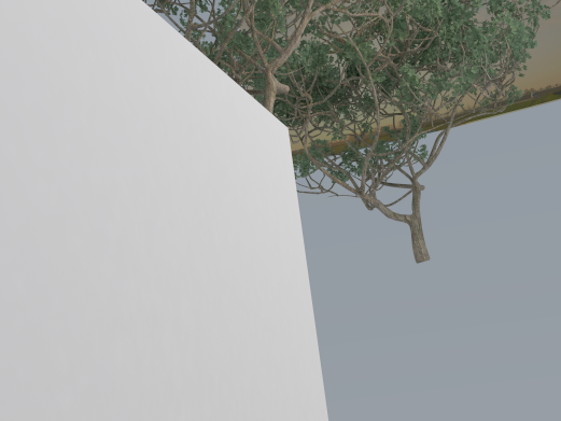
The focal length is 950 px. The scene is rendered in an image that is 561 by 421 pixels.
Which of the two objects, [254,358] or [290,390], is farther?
[290,390]

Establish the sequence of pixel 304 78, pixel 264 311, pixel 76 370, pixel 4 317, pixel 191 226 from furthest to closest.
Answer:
1. pixel 304 78
2. pixel 264 311
3. pixel 191 226
4. pixel 76 370
5. pixel 4 317

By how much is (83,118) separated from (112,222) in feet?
1.06

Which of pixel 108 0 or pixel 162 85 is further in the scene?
pixel 162 85

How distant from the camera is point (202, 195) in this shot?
391cm

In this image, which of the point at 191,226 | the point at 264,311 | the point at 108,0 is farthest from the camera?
the point at 264,311

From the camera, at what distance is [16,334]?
2182 millimetres

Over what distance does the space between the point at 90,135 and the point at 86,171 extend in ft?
0.46

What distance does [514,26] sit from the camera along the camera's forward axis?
461 inches

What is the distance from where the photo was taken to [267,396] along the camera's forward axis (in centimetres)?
439

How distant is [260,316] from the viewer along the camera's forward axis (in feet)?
14.8

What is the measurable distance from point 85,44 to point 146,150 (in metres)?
0.51

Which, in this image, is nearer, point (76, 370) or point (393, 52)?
point (76, 370)

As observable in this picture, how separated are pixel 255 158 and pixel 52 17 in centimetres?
232

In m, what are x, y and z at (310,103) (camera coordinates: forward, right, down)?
(13.42, 0.40, -1.45)

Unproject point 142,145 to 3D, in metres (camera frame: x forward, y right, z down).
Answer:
(3.29, -0.48, -0.22)

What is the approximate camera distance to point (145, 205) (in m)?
3.22

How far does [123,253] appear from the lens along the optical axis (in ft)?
9.63

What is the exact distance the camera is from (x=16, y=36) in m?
2.48

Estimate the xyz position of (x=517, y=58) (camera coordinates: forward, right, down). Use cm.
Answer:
(1450, 340, -217)

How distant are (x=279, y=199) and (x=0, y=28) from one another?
3090 mm

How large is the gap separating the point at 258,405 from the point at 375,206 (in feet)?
33.2

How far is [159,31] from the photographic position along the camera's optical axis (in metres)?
3.72
